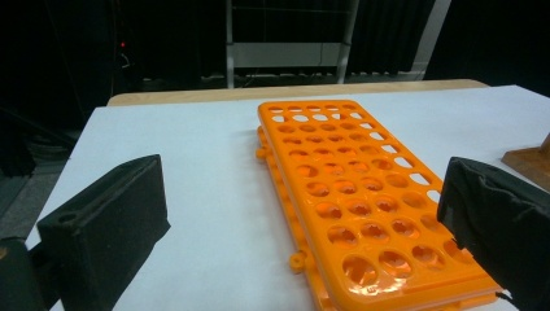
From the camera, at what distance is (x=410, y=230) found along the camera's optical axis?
188mm

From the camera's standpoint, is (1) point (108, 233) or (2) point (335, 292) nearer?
(1) point (108, 233)

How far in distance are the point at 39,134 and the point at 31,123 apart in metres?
0.051

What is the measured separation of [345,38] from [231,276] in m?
1.819

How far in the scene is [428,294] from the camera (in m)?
0.148

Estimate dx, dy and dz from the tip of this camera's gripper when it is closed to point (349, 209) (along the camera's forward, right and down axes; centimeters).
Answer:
(8.8, 4.3, 3.2)

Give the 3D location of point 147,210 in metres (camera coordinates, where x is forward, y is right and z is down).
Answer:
(0.077, -0.035, 0.015)

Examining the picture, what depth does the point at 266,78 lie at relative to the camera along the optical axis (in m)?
2.180

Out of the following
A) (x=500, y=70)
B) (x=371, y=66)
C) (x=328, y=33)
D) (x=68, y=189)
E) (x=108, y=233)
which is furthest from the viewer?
(x=371, y=66)

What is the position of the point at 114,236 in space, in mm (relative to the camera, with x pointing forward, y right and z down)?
(65, -37, 19)

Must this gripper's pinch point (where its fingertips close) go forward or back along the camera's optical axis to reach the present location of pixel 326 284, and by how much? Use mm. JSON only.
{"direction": "forward", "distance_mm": 41}

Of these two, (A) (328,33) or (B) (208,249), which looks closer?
(B) (208,249)

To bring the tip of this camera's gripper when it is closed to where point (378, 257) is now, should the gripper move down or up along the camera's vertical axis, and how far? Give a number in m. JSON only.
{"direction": "down", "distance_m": 0.053}

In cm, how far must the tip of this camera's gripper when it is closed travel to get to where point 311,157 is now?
13.2

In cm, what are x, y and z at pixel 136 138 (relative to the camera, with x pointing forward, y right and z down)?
(33.2, -16.2, -2.1)

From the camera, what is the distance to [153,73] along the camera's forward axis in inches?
73.36

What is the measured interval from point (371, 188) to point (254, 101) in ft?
0.872

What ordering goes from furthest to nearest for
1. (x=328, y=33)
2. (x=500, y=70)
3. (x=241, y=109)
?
1. (x=328, y=33)
2. (x=500, y=70)
3. (x=241, y=109)

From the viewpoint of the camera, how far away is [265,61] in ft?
5.780

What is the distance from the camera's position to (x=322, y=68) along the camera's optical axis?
2280 millimetres

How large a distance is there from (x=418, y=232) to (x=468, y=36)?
146.2cm

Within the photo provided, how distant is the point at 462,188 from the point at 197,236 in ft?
0.640

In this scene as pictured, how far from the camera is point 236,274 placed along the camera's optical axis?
0.200 meters

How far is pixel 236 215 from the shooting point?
0.247 m

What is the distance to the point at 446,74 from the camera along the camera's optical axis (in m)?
1.410

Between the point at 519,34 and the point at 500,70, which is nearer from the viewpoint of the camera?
the point at 519,34

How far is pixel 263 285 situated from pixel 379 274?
8.1 centimetres
